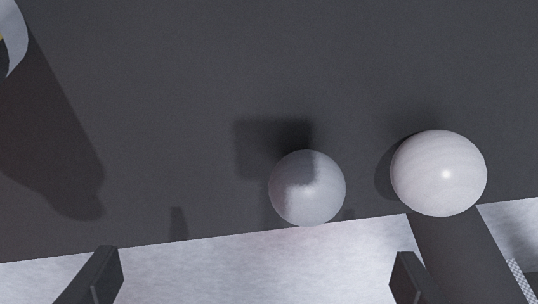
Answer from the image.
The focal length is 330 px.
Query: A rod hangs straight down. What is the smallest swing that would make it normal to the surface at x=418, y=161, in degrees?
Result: 77
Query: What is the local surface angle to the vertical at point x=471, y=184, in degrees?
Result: 54
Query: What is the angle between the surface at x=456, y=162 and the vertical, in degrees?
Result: 26
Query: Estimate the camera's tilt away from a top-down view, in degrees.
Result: 47
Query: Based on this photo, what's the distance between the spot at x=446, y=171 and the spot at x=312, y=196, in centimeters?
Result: 5.9
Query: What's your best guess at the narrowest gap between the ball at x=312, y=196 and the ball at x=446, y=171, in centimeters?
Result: 2.3
